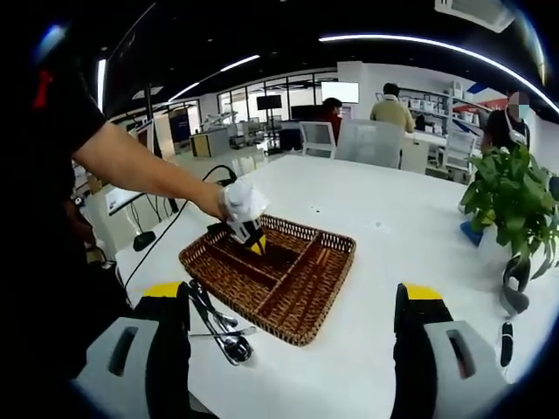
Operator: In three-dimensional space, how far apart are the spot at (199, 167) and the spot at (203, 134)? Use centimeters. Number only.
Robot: 121
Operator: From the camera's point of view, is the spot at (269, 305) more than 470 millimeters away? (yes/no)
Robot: no
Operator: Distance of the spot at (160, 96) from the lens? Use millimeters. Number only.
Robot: 4219
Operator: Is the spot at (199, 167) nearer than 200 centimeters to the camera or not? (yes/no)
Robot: no
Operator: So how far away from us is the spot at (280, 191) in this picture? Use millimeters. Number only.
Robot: 770
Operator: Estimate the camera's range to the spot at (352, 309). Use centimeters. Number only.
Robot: 30
